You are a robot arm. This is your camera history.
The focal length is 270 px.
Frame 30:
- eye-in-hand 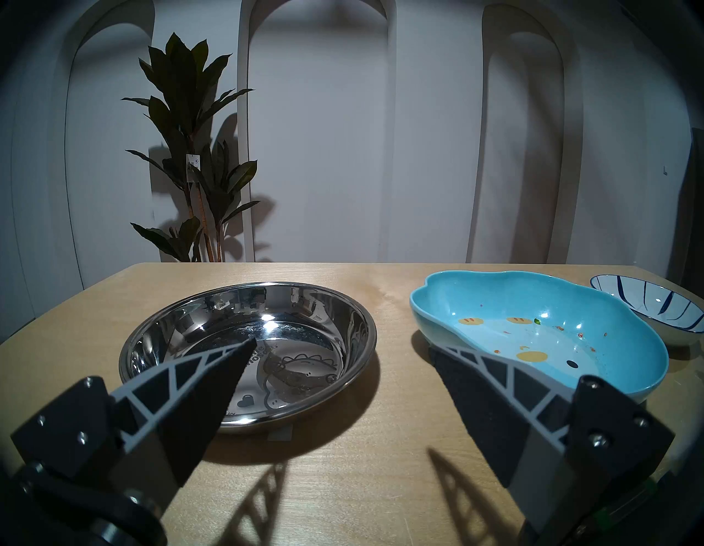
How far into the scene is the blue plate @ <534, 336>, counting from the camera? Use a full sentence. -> Looking through the camera, the blue plate @ <534, 336> is about 25.8 cm away.
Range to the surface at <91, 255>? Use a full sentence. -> The surface at <91, 255> appears at a camera distance of 154.5 cm.
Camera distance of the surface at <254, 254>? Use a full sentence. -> The camera's distance to the surface at <254, 254> comes out to 166.9 cm.
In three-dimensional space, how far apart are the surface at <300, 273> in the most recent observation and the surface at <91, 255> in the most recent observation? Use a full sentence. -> In the real scene, the surface at <300, 273> in the most recent observation and the surface at <91, 255> in the most recent observation are separated by 199.2 cm, point to point.
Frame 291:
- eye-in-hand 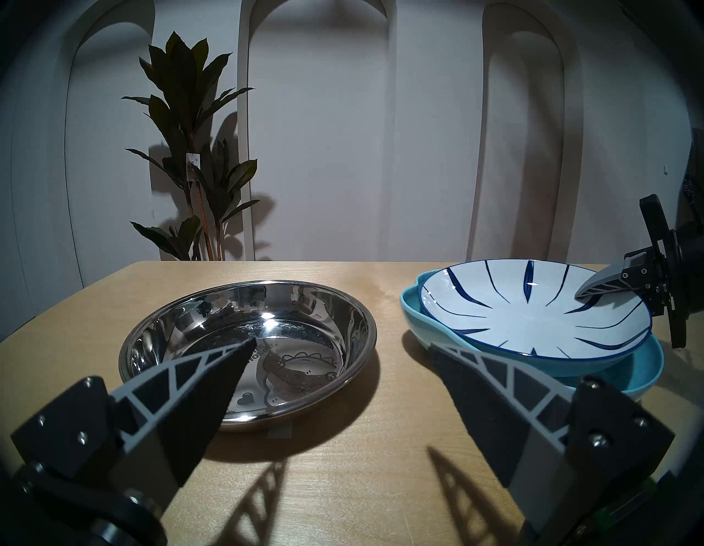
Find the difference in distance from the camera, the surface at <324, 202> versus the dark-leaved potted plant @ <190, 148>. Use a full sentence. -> From the camera, the surface at <324, 202> is more distant than the dark-leaved potted plant @ <190, 148> by 48.6 cm.
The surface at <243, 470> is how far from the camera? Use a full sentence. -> The depth of the surface at <243, 470> is 13.4 cm.
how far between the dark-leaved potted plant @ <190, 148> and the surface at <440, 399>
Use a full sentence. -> The dark-leaved potted plant @ <190, 148> and the surface at <440, 399> are 138.8 cm apart.
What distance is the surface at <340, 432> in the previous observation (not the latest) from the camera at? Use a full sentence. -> The surface at <340, 432> in the previous observation (not the latest) has a depth from the camera of 16.5 cm.
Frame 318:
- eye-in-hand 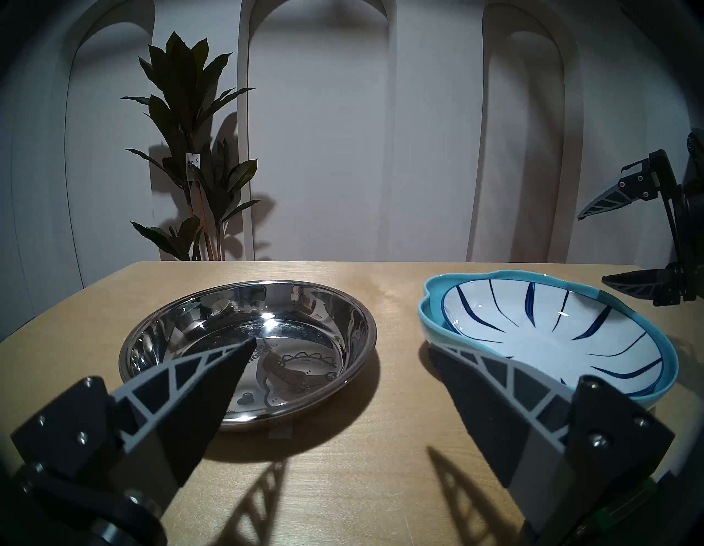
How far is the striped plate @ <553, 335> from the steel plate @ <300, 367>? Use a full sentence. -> A string stretched from the striped plate @ <553, 335> to the steel plate @ <300, 367> would measure 25.3 cm.
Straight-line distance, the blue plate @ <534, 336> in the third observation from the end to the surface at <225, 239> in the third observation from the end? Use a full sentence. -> Measured point to point, the blue plate @ <534, 336> in the third observation from the end and the surface at <225, 239> in the third observation from the end are 149.4 cm apart.
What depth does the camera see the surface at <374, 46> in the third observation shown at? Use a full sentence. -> Relative to the camera, the surface at <374, 46> in the third observation shown sits at a depth of 136.4 cm.
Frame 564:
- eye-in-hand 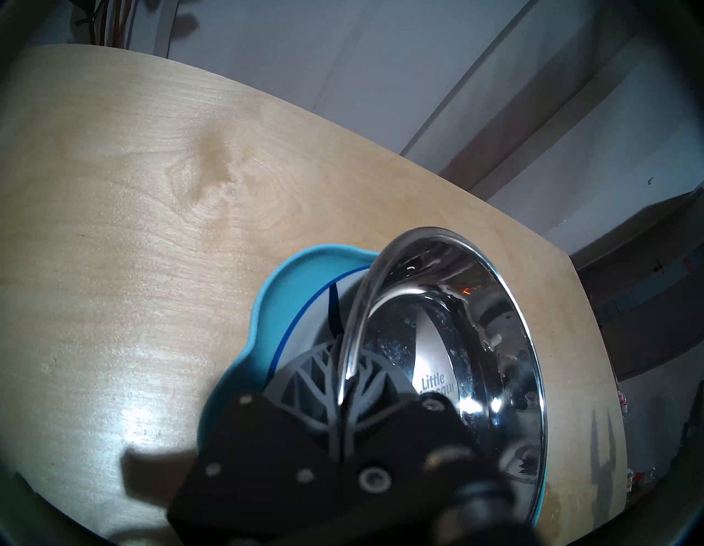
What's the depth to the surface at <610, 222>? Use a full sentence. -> The surface at <610, 222> has a depth from the camera of 231.8 cm.
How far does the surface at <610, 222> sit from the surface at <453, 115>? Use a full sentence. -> The 3D distance between the surface at <453, 115> and the surface at <610, 222> comes to 231.3 cm.
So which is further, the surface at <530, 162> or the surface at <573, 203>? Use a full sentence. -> Of the surface at <530, 162> and the surface at <573, 203>, the more distant from the viewpoint is the surface at <573, 203>.
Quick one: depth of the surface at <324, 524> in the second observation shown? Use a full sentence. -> The depth of the surface at <324, 524> in the second observation shown is 10.9 cm.
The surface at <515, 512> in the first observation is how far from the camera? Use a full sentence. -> The estimated depth of the surface at <515, 512> in the first observation from the camera is 10.7 cm.
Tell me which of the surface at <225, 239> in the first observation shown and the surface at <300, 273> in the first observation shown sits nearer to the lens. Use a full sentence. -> Between the surface at <225, 239> in the first observation shown and the surface at <300, 273> in the first observation shown, the lens is nearest to the surface at <300, 273> in the first observation shown.
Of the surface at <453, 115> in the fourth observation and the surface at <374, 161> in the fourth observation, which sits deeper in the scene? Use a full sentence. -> Depth comparison of the surface at <453, 115> in the fourth observation and the surface at <374, 161> in the fourth observation: the farther is the surface at <453, 115> in the fourth observation.
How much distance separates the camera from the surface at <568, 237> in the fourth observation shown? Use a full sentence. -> The depth at the surface at <568, 237> in the fourth observation shown is 247.9 cm.
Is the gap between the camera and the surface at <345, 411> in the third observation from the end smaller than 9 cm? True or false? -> false
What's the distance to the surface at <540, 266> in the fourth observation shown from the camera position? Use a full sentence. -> The depth of the surface at <540, 266> in the fourth observation shown is 45.2 cm.
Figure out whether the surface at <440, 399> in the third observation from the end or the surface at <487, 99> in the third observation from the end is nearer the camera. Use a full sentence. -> Looking at the surface at <487, 99> in the third observation from the end and the surface at <440, 399> in the third observation from the end, the camera sits closer to the surface at <440, 399> in the third observation from the end.
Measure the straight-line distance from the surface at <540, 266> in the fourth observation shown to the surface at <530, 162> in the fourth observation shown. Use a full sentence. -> A straight line from the surface at <540, 266> in the fourth observation shown to the surface at <530, 162> in the fourth observation shown would be 152.1 cm long.
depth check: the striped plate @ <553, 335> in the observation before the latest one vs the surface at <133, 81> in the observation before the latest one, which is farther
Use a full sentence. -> Of the striped plate @ <553, 335> in the observation before the latest one and the surface at <133, 81> in the observation before the latest one, the one farther from the camera is the surface at <133, 81> in the observation before the latest one.
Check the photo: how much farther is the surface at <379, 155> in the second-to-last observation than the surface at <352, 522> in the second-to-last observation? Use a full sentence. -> Seen from the camera, the surface at <379, 155> in the second-to-last observation lies further off than the surface at <352, 522> in the second-to-last observation by about 143.9 cm.
